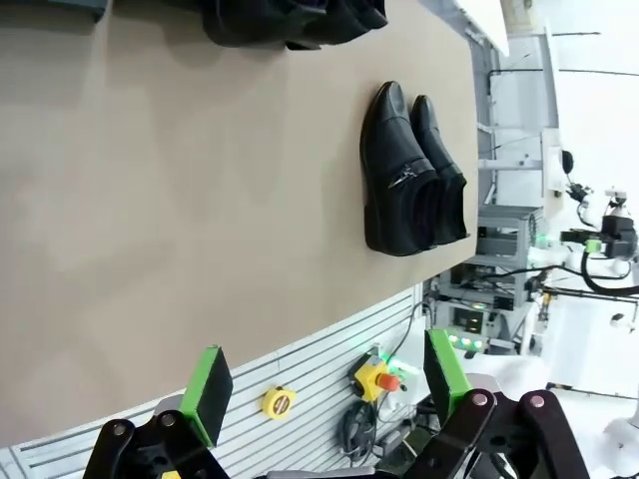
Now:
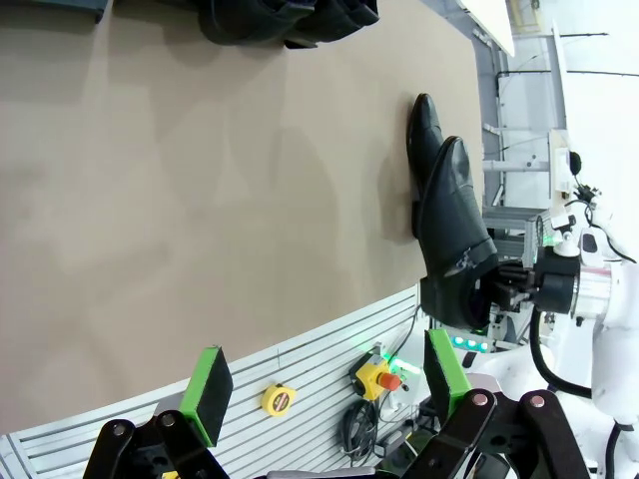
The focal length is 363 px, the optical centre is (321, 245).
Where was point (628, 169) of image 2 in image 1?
[620, 167]
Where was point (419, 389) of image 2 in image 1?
[417, 389]
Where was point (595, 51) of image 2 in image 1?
[588, 50]
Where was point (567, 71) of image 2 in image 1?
[559, 70]
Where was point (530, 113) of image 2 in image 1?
[522, 111]
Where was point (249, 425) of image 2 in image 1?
[249, 428]
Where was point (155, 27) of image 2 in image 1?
[156, 27]
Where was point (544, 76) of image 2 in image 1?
[536, 74]
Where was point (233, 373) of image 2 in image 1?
[233, 377]
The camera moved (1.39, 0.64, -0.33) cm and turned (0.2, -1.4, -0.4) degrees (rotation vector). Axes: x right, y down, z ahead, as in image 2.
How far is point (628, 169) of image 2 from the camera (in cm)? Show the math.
Match in image 1: (620, 167)
Lens distortion: too large to triangulate
Depth ≈ 277.0 cm
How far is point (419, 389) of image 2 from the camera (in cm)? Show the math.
Match in image 1: (417, 389)
Lens distortion: too large to triangulate
Depth ≈ 86.4 cm
